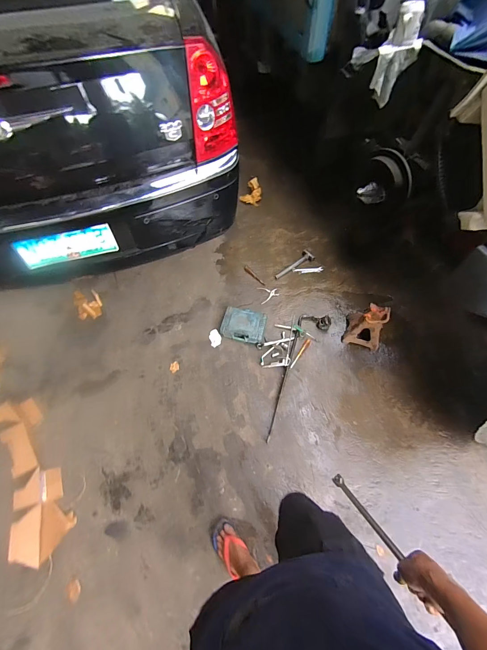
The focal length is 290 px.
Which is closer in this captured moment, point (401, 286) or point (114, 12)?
point (114, 12)

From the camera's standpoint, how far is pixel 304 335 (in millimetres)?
1567

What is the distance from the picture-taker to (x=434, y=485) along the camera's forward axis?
47.42 inches

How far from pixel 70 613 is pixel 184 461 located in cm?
59.9

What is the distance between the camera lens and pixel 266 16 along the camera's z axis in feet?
5.369

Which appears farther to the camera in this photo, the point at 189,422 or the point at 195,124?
the point at 189,422

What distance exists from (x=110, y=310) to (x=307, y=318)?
1.115 metres

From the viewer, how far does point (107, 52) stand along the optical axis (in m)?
0.935

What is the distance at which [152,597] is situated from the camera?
1.053 meters

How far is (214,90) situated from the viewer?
1.109 meters

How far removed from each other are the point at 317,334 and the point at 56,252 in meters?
1.290

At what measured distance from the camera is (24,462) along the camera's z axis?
122.6 cm

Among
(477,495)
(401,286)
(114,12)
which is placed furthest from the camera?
(401,286)

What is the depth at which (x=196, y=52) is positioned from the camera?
1.008 m

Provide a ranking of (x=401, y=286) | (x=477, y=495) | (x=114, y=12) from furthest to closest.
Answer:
(x=401, y=286), (x=477, y=495), (x=114, y=12)

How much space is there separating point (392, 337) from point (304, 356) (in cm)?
52.6

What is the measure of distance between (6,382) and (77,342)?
0.375 m

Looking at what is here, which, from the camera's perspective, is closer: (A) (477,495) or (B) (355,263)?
(A) (477,495)

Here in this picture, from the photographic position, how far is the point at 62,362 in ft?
4.941

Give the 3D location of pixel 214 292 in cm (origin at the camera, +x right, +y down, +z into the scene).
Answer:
(-17.3, -19.1, 170.6)

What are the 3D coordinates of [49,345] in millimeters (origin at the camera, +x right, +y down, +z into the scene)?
(-1045, 110, 1561)

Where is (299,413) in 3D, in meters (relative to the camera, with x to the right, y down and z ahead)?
(0.270, 0.425, 1.393)

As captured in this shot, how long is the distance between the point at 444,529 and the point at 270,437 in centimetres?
74.3
